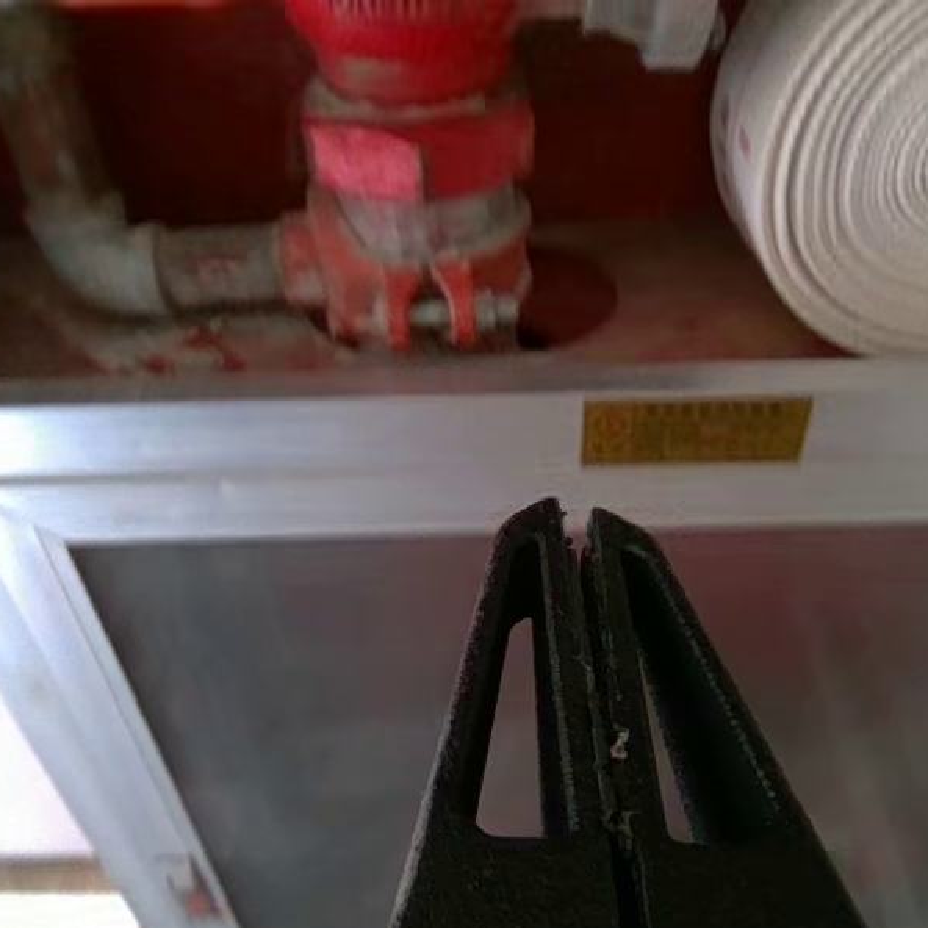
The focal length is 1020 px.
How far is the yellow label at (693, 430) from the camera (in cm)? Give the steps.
True span ~ 9.4 cm
Endpoints: (580, 433), (807, 429)
Span in pixels = sqrt((807 - 580)**2 + (433 - 429)**2) = 227 px
Depth = focal length * true span / span in pixels = 1020 * 9.4 / 227 = 42.2 cm
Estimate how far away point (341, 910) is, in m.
0.730
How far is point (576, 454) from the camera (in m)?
0.432
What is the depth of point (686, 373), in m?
0.418
